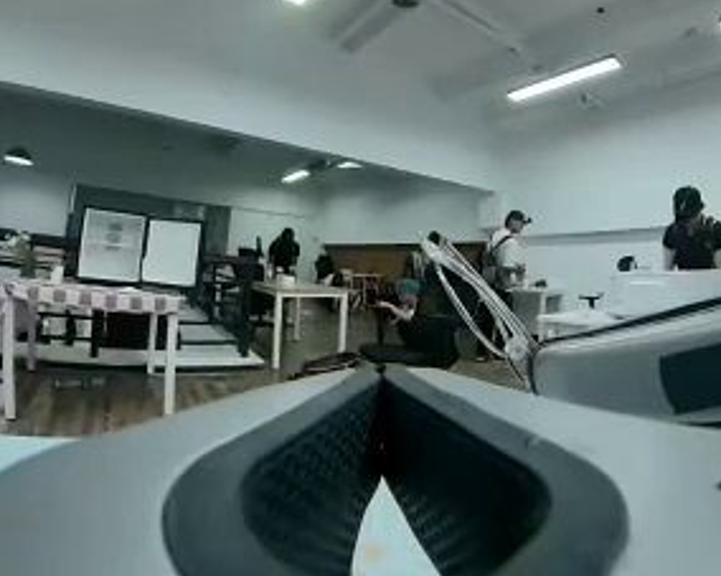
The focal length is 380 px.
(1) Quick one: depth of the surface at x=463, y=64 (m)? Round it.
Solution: 3.87
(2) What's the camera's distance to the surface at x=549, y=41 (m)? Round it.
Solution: 3.15
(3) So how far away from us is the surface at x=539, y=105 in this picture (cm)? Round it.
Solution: 448
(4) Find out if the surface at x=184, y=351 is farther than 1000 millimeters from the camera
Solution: yes
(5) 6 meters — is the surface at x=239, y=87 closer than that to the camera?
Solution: yes
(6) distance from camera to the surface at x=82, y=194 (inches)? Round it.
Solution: 181
